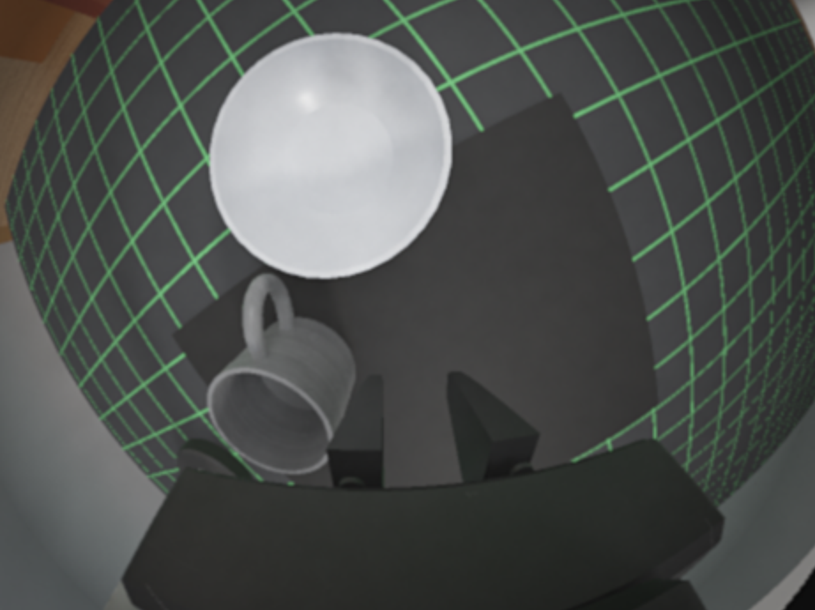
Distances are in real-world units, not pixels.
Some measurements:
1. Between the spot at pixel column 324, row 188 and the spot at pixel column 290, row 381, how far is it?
11.0cm
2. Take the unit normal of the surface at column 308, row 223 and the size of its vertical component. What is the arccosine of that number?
40 deg
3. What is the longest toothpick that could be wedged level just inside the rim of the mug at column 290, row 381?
7.1cm
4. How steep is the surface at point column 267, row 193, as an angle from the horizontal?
44 deg
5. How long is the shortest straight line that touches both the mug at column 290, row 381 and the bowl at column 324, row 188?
0.8cm
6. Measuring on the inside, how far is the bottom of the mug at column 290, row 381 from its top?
6.2cm
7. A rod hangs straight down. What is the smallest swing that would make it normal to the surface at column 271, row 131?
41 deg
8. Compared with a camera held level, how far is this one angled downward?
70 deg
